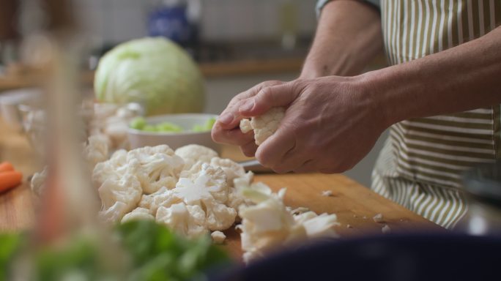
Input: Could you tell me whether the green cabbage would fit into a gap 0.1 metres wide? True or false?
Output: False
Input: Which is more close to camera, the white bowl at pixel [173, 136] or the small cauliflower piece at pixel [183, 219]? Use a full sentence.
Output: Measured from the camera, the closer of the white bowl at pixel [173, 136] and the small cauliflower piece at pixel [183, 219] is the small cauliflower piece.
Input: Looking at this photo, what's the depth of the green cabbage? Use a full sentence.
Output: Relative to the camera, the green cabbage sits at a depth of 1.71 metres.
